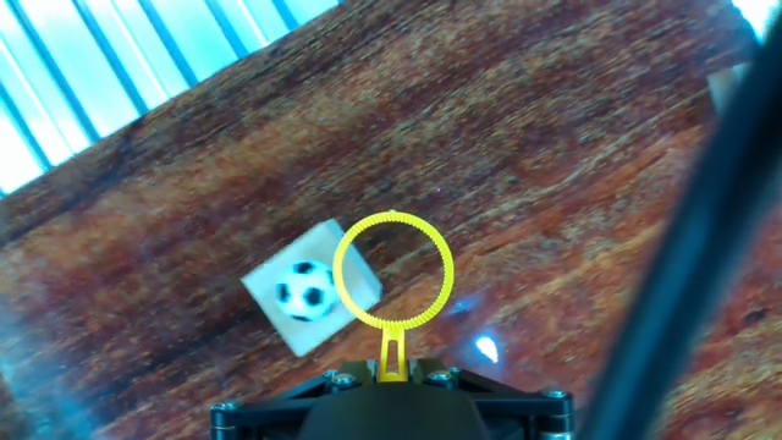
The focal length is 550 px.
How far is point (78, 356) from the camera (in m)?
0.399
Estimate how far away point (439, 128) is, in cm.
39.1
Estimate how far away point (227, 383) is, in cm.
40.0
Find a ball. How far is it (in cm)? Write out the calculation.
Pixel: (306, 291)
Opposite edges: (298, 263), (313, 320)
Size in pixels = √((313 - 298)² + (320 - 263)²) = 59 px
Actual size ≈ 3.2 cm
Depth = focal length × actual size / size in pixels = 550 × 3.2 / 59 = 29.8 cm
